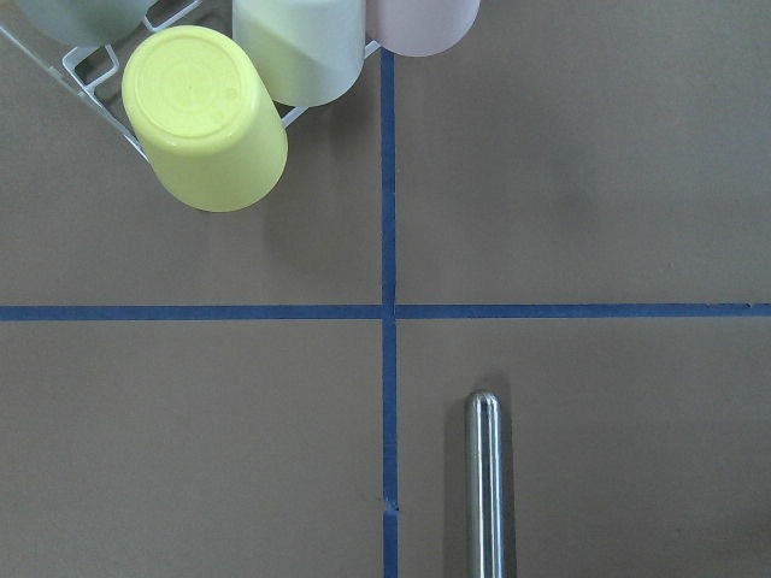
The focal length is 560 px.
> wondering how long the yellow cup seen at x=201, y=111 is
91 mm
